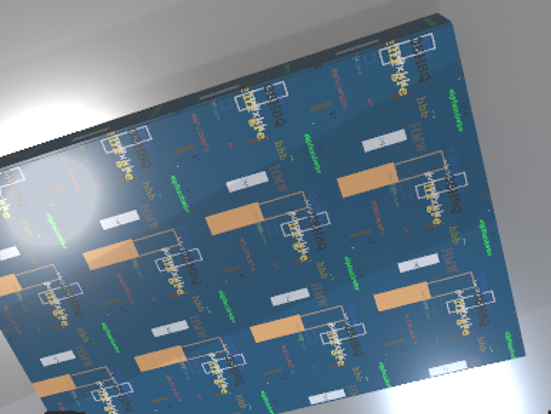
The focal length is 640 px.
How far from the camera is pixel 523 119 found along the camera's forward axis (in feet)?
0.835

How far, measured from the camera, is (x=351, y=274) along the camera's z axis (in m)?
0.257

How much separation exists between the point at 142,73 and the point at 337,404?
18.2 centimetres

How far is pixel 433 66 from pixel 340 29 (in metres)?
0.040

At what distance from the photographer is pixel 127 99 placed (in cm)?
25.5

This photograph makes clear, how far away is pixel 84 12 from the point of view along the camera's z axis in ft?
0.793

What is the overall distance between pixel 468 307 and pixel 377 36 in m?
0.114

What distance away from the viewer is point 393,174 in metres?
0.240

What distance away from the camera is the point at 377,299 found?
0.858 feet

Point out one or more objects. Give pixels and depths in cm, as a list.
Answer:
- book (247,244): 25.3 cm

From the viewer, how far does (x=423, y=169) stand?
238mm

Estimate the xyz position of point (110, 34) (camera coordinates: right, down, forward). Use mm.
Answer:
(-64, -67, 245)

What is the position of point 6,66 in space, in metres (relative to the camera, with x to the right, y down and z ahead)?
(-0.107, -0.056, 0.251)

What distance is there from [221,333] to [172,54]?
116mm

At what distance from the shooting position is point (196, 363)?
0.277 m
